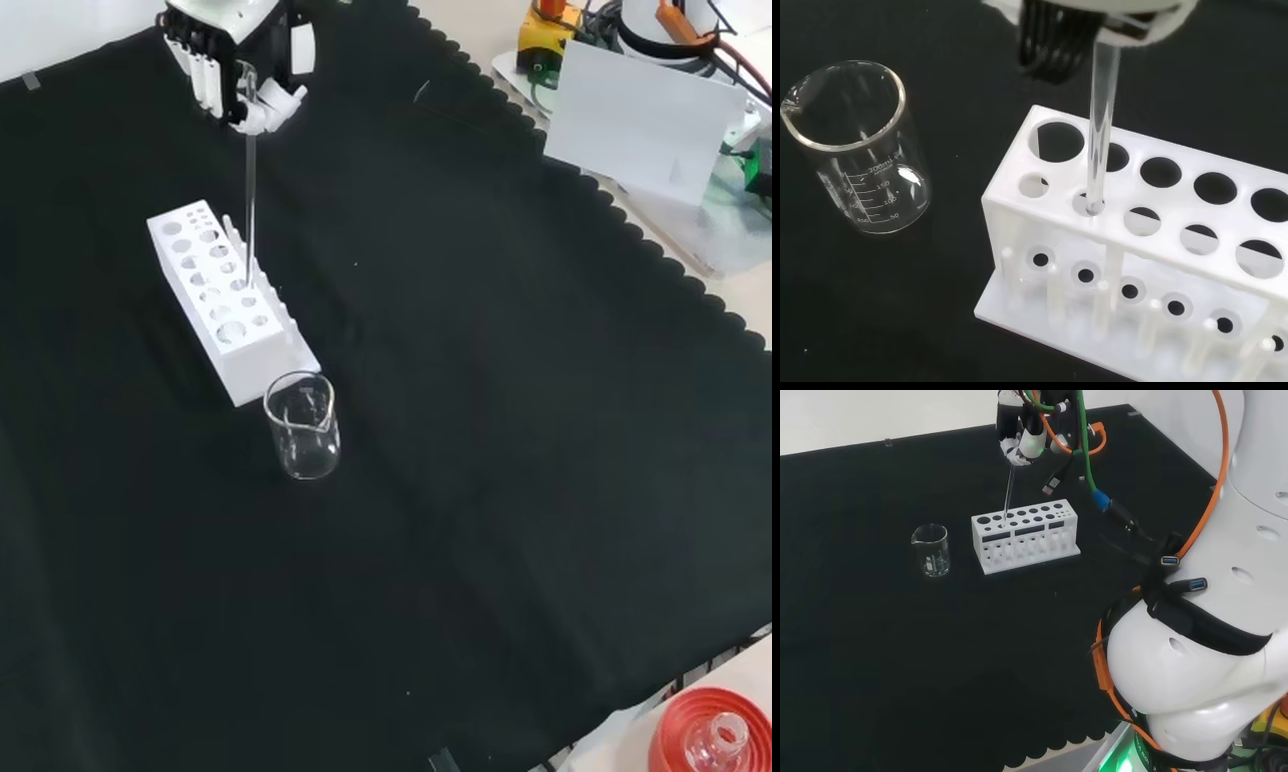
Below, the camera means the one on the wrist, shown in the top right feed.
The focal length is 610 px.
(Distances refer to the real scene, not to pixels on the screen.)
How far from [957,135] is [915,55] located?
9.7cm

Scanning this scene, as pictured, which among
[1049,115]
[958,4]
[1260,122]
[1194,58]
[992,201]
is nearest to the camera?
[992,201]

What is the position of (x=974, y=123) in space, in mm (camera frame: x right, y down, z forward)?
(-46, -52, 471)

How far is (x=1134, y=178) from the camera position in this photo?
1.070 ft

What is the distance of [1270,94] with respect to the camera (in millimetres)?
472

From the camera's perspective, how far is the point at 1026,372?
0.361 metres

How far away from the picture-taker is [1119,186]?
0.324 meters

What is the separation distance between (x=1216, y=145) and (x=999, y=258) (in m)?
0.185

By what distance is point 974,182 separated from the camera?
0.439 metres

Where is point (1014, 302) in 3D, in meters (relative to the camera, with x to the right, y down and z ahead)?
(-0.012, 0.068, 0.373)

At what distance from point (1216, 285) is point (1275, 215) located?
0.073 metres

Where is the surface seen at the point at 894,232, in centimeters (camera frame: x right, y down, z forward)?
(-9.5, 2.8, 41.9)

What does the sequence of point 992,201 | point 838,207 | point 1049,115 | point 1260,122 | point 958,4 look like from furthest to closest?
1. point 958,4
2. point 1260,122
3. point 838,207
4. point 1049,115
5. point 992,201

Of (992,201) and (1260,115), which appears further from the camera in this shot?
(1260,115)

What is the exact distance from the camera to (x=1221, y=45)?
19.89 inches

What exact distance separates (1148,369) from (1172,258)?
8.9 centimetres

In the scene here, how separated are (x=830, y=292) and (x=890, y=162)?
0.322 ft

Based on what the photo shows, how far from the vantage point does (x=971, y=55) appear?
0.513m

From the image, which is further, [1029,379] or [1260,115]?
[1260,115]

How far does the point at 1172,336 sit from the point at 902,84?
21.6cm

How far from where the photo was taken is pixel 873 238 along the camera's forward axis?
417mm

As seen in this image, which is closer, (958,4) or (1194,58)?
(1194,58)

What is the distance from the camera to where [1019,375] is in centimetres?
36.0
